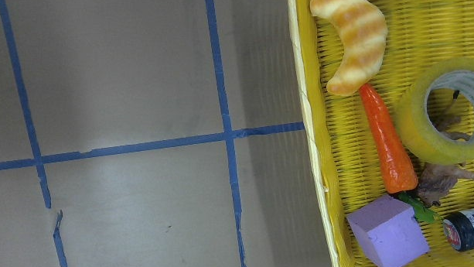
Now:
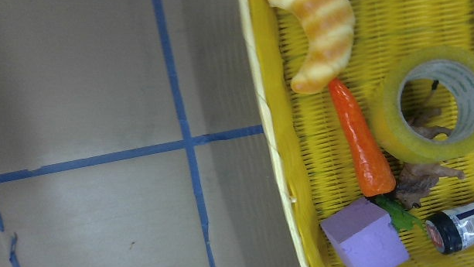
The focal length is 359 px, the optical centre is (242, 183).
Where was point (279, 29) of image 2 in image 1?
[318, 36]
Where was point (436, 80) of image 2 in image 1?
[457, 90]
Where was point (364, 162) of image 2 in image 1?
[390, 160]
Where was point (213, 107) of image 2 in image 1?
[254, 104]
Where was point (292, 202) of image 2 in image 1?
[325, 191]
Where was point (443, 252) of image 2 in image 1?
[459, 249]
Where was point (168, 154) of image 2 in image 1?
[209, 145]
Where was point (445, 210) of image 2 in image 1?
[461, 211]
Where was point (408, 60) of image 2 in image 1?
[435, 69]
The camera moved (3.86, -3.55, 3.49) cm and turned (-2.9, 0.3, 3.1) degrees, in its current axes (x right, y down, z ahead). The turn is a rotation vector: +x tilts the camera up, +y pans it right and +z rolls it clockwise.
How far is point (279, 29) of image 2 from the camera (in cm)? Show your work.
Match in image 1: (318, 36)
Lens distortion: small
Without the rotation = (318, 36) rotated by (2.9, -0.3, -3.1) degrees = (309, 11)
Parallax in x = 309 - 279 = 30 px
Pixels from centre = 309 - 242 = 67 px
Depth = (focal length * move right - pixels from centre * move ahead) / parallax = (359 * 3.86 - 67 * 3.49) / 30 = (1385.74 - 233.83) / 30 = 1151.91 / 30 = 38.4 cm
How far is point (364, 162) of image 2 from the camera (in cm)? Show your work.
Match in image 1: (390, 160)
Lens distortion: small
Without the rotation = (390, 160) rotated by (2.9, -0.3, -3.1) degrees = (387, 134)
Parallax in y = 134 - 162 = -28 px
Pixels from centre = 134 - 183 = -49 px
Depth = (focal length * move down - pixels from centre * move ahead) / parallax = (359 * (-3.55) - (-49) * 3.49) / (-28) = (-1274.45 - (-171.01)) / (-28) = -1103.44 / (-28) = 39.4 cm
